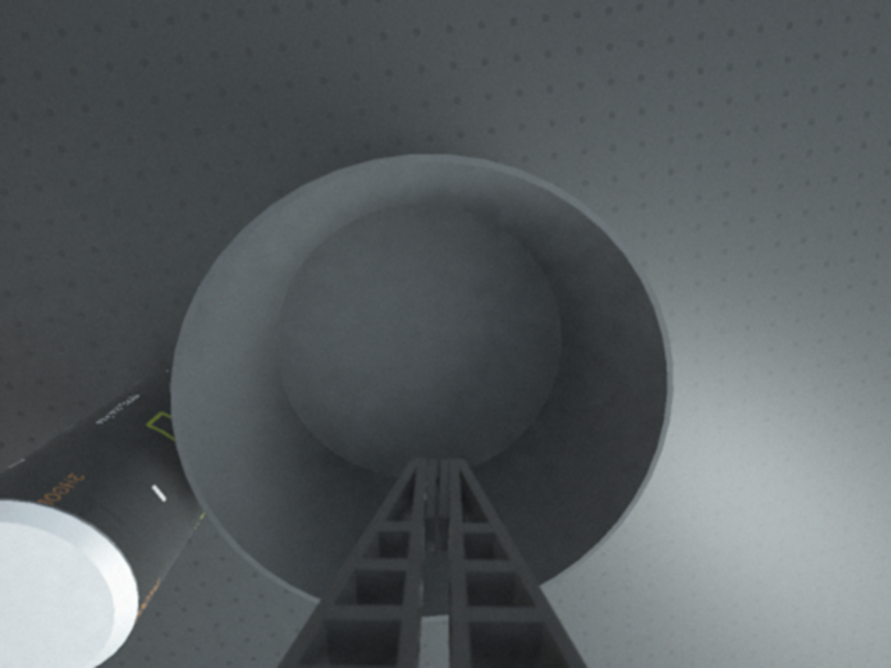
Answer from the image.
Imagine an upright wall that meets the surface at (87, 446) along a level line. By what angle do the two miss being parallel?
Roughly 0 degrees
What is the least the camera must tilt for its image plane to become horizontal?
Roughly 16 degrees
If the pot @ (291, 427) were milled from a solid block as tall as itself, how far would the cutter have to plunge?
Roughly 8.5 centimetres
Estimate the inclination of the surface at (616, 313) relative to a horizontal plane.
Roughly 82 degrees
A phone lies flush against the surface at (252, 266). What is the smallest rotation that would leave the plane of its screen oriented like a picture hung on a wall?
Roughly 8 degrees
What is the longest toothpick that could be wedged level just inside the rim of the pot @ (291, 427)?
Roughly 17.9 centimetres
